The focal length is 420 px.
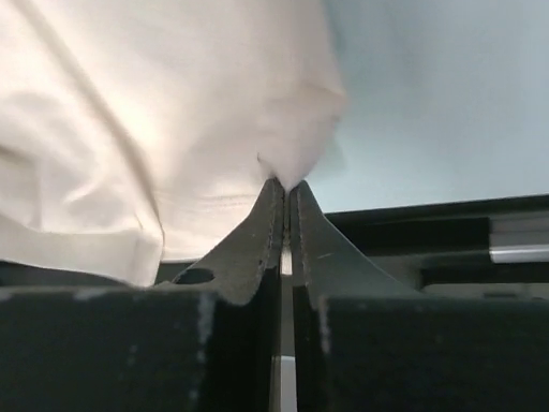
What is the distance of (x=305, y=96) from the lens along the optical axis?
0.554 feet

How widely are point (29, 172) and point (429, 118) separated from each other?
0.722ft

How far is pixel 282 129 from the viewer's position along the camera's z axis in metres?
0.167

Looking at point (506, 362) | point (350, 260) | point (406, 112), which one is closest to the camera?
point (506, 362)

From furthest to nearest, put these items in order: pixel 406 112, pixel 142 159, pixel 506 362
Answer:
pixel 142 159
pixel 406 112
pixel 506 362

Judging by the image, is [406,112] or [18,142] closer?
[406,112]

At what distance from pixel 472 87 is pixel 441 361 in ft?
0.434

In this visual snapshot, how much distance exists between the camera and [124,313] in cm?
3.5

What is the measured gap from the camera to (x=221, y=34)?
0.533ft

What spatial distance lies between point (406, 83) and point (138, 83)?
0.121m

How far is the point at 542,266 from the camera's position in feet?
0.587

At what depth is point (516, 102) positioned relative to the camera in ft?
0.450

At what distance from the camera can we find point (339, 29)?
5.51 inches

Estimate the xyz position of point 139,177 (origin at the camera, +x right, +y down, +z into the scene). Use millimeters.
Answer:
(-72, -15, 219)

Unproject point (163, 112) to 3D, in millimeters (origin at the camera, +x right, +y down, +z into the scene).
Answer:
(-53, -45, 193)

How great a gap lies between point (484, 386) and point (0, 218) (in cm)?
27.6

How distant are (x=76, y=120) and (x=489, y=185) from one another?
196mm

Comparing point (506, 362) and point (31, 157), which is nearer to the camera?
point (506, 362)

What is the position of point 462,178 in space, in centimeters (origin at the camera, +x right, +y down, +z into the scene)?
(7.7, -1.1, 16.2)

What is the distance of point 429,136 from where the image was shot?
154 millimetres

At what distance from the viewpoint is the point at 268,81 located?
0.168 m

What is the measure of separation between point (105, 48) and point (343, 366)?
7.60 inches

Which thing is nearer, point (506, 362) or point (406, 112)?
point (506, 362)
